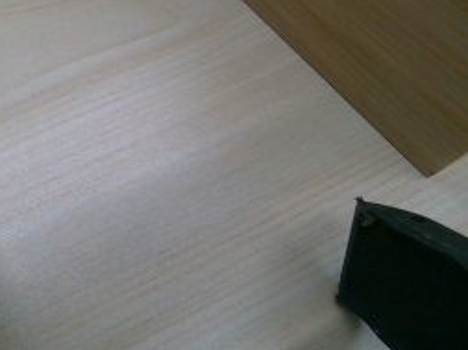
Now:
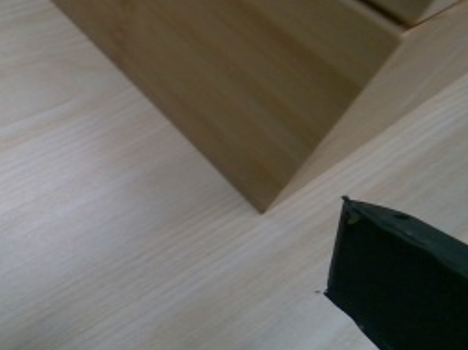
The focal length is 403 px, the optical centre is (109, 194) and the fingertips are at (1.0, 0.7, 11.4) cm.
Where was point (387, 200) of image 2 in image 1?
out of view
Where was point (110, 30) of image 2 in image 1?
out of view
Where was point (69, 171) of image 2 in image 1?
[174, 111]
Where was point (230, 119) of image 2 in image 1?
[404, 46]
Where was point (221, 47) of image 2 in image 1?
out of view
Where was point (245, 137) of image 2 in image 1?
[425, 72]
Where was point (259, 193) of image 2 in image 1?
[429, 150]
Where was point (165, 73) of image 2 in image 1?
out of view
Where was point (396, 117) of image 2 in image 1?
out of view
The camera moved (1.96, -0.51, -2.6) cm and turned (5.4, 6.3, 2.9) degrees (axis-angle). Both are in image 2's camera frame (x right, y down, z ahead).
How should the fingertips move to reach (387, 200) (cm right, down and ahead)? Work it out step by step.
In image 1: out of view, so can't triangulate
Estimated depth ~ 15.0 cm
Right of the camera ~ 10.5 cm
Down from the camera ~ 0.2 cm
From the fingertips = (right, down, depth) - fingertips = (10.5, 0.2, 15.0) - (1.0, 0.7, 11.4) = (9.5, -0.5, 3.6) cm
Would closing now pinch that exact spot? no
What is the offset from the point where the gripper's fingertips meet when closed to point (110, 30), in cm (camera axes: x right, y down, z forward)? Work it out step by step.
In image 1: out of view, so can't triangulate
Estimated depth ~ 17.1 cm
Right of the camera = (x - centre x) * depth / focal length = (110 - 109) * 17.1 / 403 = 0.0 cm
Down from the camera = (y - centre y) * depth / focal length = (30 - 194) * 17.1 / 403 = -7.0 cm
From the fingertips = (right, down, depth) - fingertips = (0.0, -7.0, 17.1) - (1.0, 0.7, 11.4) = (-1.0, -7.7, 5.7) cm
Would closing now pinch that exact spot? no
